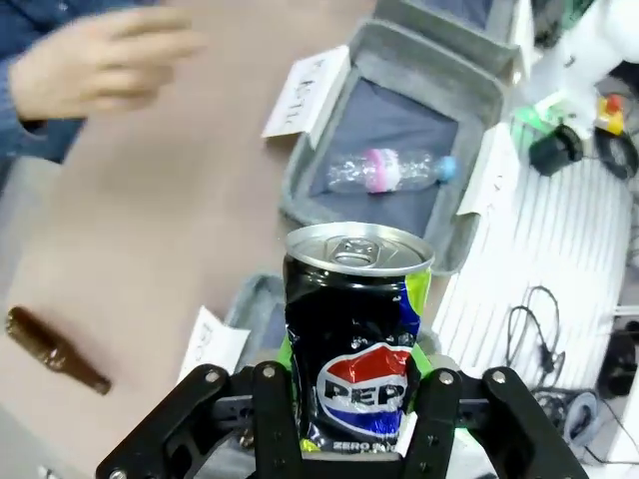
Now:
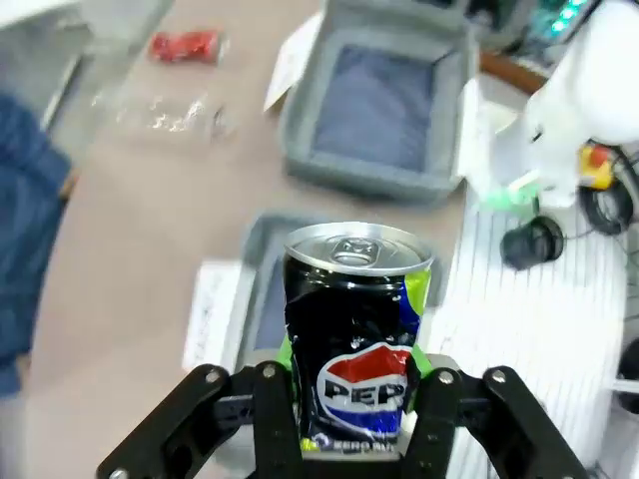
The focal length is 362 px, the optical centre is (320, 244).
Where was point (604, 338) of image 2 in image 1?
[608, 263]
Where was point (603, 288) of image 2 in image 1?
[609, 219]
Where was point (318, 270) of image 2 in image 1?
moved
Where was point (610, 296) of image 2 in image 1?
[615, 229]
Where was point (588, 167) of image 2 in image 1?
[604, 112]
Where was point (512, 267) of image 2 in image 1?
[536, 172]
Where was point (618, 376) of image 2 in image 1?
[619, 304]
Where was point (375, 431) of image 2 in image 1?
moved
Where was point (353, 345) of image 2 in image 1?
moved
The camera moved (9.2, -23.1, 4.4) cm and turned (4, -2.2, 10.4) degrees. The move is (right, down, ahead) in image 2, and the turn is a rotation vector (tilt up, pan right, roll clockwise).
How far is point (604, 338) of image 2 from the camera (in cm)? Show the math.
In image 1: (608, 263)
Lens distortion: too large to triangulate
Depth by eye ≈ 57.0 cm
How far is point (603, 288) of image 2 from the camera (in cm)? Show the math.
In image 1: (609, 219)
Lens distortion: too large to triangulate
Depth by eye ≈ 59.3 cm
